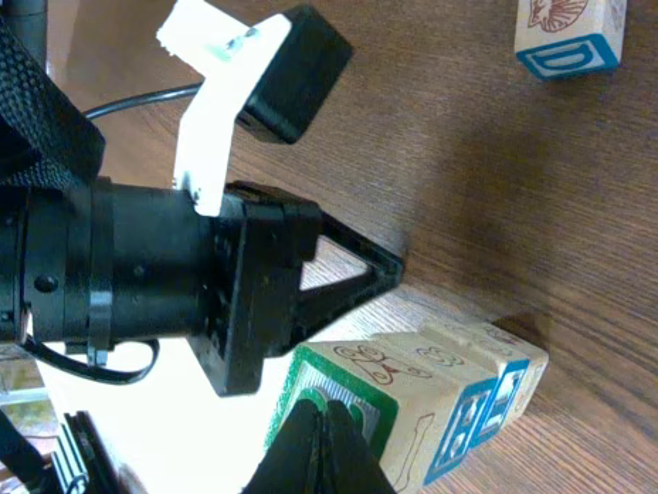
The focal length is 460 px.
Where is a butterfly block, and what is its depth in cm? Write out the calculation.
Location: (570, 30)
Endpoints: (515, 39), (623, 39)
Span in the image = 623 - 515 = 108 px
Actual span ≈ 3.8 cm
Distance from the camera = focal length × actual span / span in the image = 460 × 3.8 / 108 = 16.2 cm
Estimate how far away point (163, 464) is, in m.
0.376
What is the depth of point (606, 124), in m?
0.176
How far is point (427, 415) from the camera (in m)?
0.115
